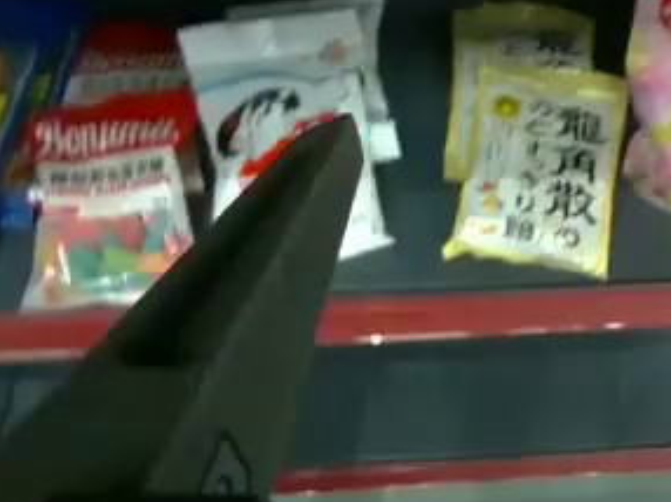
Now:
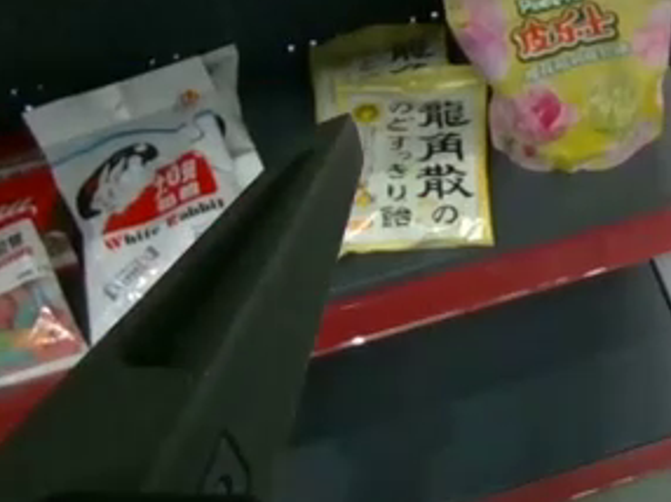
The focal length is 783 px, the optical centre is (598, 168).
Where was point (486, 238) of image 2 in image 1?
[600, 270]
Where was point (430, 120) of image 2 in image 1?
[567, 130]
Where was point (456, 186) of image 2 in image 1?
[582, 210]
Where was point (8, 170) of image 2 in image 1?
[145, 74]
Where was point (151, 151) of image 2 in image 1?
[294, 100]
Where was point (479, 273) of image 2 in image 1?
[585, 301]
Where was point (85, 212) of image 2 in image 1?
[224, 150]
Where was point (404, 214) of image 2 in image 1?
[528, 227]
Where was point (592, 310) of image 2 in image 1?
hidden
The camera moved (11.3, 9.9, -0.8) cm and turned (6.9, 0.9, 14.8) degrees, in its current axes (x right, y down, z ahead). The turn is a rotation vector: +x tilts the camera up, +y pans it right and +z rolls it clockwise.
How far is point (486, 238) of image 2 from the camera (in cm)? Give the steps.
Same point in image 1: (600, 270)
Lens distortion: small
Without the rotation = (600, 270) rotated by (-6.9, -0.9, -14.8) degrees = (627, 364)
Shift in x = 627 − 486 = 141 px
Pixels from centre = 627 − 598 = 29 px
Depth = (focal length × move right − pixels from centre × move ahead) / shift = (783 × 11.3 − 29 × (-0.8)) / 141 = (8847.9 − (-23.2)) / 141 = 8871.1 / 141 = 62.9 cm
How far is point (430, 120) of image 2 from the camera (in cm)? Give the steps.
Same point in image 1: (567, 130)
Lens distortion: small
Without the rotation = (567, 130) rotated by (-6.9, -0.9, -14.8) degrees = (558, 234)
Shift in x = 558 − 430 = 128 px
Pixels from centre = 558 − 598 = -40 px
Depth = (focal length × move right − pixels from centre × move ahead) / shift = (783 × 11.3 − (-40) × (-0.8)) / 128 = (8847.9 − 32) / 128 = 8815.9 / 128 = 68.9 cm
